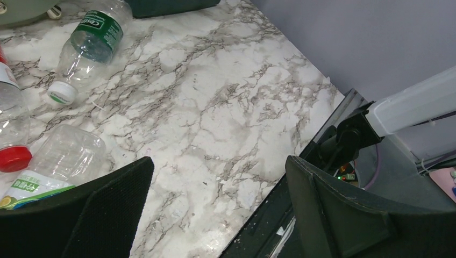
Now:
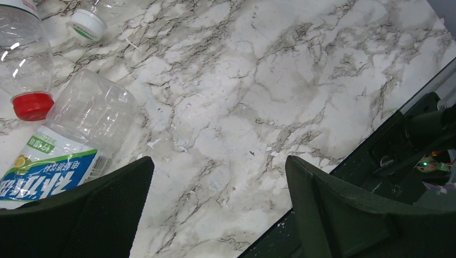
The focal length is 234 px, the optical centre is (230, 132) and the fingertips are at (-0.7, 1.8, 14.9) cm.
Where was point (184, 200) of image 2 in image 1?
[151, 229]
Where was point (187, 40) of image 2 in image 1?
[143, 101]
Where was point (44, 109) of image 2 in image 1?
[24, 159]
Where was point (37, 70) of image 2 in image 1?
[11, 131]
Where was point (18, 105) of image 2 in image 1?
[0, 158]
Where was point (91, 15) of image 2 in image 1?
[66, 85]
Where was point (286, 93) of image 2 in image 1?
[226, 134]
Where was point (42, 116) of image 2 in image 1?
[21, 165]
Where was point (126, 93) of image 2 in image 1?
[99, 140]
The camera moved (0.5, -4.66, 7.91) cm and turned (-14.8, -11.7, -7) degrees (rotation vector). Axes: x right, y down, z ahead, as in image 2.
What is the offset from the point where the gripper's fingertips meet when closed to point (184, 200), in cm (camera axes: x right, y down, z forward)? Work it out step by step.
In image 1: (151, 229)
Lens distortion: small
Without the rotation = (151, 229) rotated by (14.8, 11.7, 7) degrees = (198, 155)
Disparity in y = 155 - 200 = -45 px
Pixels from centre = 155 - 132 = 23 px
Depth = (focal length × move down - pixels from centre × move ahead) / disparity = (234 × (-4.66) - 23 × 7.91) / (-45) = (-1090.44 - 181.93) / (-45) = -1272.37 / (-45) = 28.3 cm
Right of the camera = (x - centre x) × depth / focal length = (184 - 230) × 28.3 / 234 = -5.6 cm
Down from the camera = (y - centre y) × depth / focal length = (200 - 132) × 28.3 / 234 = 8.2 cm
From the fingertips = (right, down, depth) - fingertips = (-5.6, 8.2, 28.3) - (-0.7, 1.8, 14.9) = (-4.9, 6.4, 13.4) cm
Between the fingers? no
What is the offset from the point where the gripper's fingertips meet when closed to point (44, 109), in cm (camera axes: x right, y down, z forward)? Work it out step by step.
In image 1: (24, 159)
Lens distortion: small
Without the rotation = (24, 159) rotated by (14.8, 11.7, 7) degrees = (96, 79)
Disparity in x = 96 - 44 = 52 px
Pixels from centre = 96 - 230 = -134 px
Depth = (focal length × move right - pixels from centre × move ahead) / disparity = (234 × 0.5 - (-134) × 7.91) / 52 = (117 - (-1059.94)) / 52 = 1176.94 / 52 = 22.6 cm
Right of the camera ≈ -18.1 cm
Down from the camera ≈ -2.2 cm
From the fingertips = (right, down, depth) - fingertips = (-18.1, -2.2, 22.6) - (-0.7, 1.8, 14.9) = (-17.4, -4.0, 7.7) cm
Between the fingers? no
